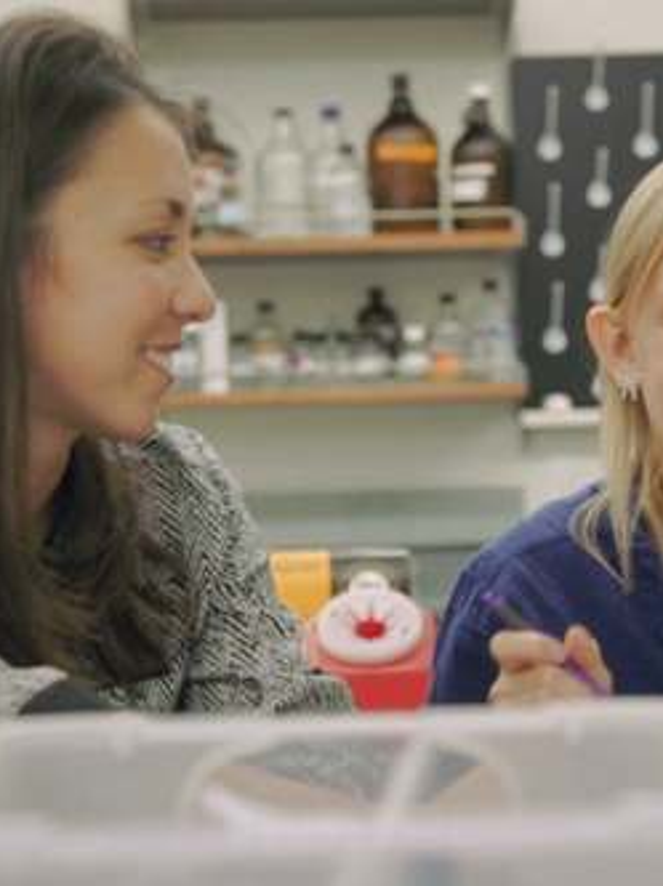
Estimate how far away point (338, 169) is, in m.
4.051
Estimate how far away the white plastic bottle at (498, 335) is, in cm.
412.1
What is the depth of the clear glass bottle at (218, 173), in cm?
399.8
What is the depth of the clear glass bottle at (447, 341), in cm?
410.2
